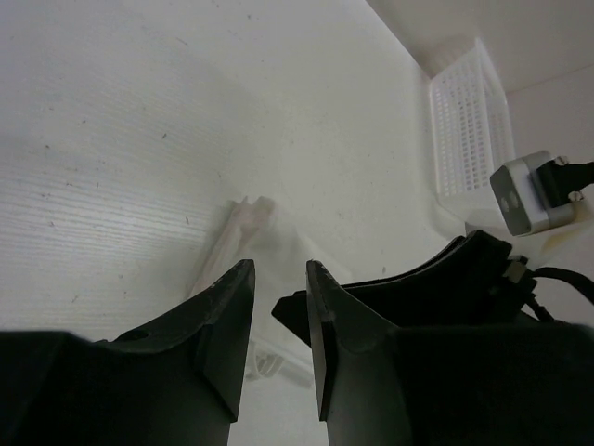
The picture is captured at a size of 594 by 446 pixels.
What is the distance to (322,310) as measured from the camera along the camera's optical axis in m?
0.09

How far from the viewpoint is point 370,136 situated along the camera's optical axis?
1.685 feet

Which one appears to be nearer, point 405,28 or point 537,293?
point 405,28

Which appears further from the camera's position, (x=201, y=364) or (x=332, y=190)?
(x=332, y=190)

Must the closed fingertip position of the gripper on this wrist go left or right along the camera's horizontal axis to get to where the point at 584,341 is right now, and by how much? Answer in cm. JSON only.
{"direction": "right", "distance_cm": 3.2}

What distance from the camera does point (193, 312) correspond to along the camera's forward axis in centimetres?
9.0

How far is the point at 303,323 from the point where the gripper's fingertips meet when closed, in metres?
0.07

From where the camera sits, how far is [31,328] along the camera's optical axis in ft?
0.63

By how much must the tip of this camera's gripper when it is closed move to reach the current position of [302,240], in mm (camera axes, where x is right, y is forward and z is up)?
(17, 215, 5)

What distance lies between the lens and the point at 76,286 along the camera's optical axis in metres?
0.21

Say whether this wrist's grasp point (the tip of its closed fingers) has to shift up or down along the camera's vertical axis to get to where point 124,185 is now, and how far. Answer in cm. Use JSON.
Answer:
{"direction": "up", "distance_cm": 4.5}

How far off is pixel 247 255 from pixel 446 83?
603 millimetres

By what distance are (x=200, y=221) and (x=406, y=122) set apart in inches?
18.39

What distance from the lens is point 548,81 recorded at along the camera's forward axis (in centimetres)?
78.5

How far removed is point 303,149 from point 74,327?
0.27 m

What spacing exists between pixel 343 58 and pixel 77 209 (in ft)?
1.32

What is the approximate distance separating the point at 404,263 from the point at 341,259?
0.17m

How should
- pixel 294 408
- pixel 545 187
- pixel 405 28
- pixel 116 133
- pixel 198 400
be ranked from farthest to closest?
pixel 405 28 > pixel 294 408 > pixel 116 133 > pixel 545 187 > pixel 198 400

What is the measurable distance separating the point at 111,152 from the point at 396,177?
42.9cm

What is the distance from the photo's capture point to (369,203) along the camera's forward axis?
484 millimetres

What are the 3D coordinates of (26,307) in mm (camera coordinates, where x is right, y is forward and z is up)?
(-142, 193, -42)

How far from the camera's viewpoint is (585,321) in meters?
0.67

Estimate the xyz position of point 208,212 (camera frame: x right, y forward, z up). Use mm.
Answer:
(-65, 289, 13)

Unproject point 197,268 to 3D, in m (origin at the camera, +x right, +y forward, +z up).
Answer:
(-0.070, 0.274, -0.031)

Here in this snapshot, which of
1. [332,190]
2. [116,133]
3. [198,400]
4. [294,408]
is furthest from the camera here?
[332,190]

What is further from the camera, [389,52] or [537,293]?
[537,293]

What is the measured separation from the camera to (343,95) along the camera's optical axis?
18.68 inches
